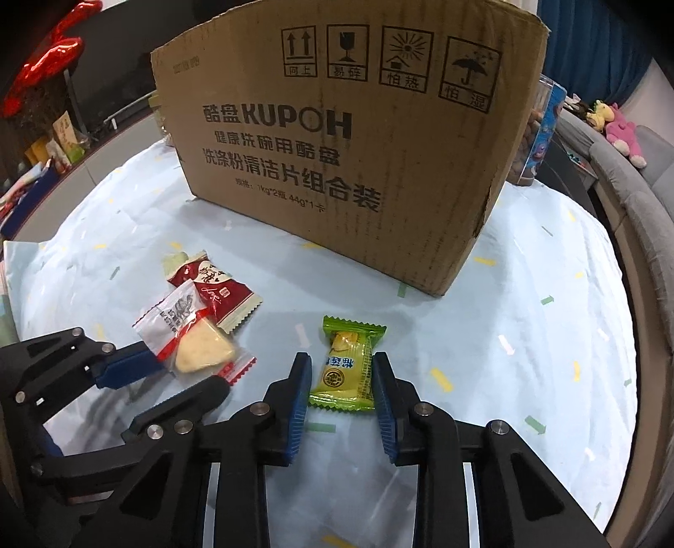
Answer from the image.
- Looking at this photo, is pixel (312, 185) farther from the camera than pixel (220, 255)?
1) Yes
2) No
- 2)
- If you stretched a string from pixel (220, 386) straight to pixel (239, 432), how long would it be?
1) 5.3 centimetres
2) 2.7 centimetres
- 1)
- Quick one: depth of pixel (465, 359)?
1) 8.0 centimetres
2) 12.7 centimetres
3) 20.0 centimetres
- 2)
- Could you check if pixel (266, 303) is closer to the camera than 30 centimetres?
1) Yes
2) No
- 1)
